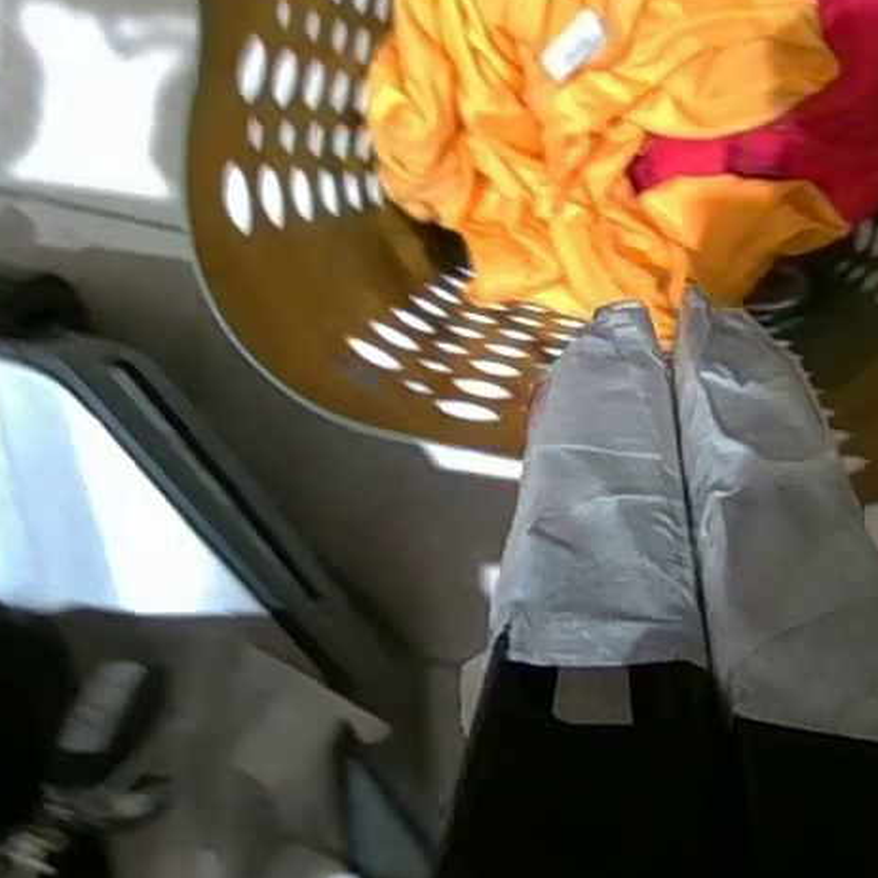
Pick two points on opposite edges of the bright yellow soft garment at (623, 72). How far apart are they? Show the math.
Real size ≈ 16.2 cm
Edges: (391, 33), (795, 102)
Apparent size = √((795 − 391)² + (102 − 33)²) = 410 px
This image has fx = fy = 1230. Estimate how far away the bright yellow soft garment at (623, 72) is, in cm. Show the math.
Distance from the camera = focal length × real size ÷ apparent size = 1230 × 16.2 ÷ 410 = 48.6 cm
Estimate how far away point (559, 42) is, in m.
0.46
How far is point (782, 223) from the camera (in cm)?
55.2
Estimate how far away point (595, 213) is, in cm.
54.2
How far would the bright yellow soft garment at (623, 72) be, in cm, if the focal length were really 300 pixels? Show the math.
Distance from the camera = focal length × real size ÷ apparent size = 300 × 16.2 ÷ 410 = 11.9 cm
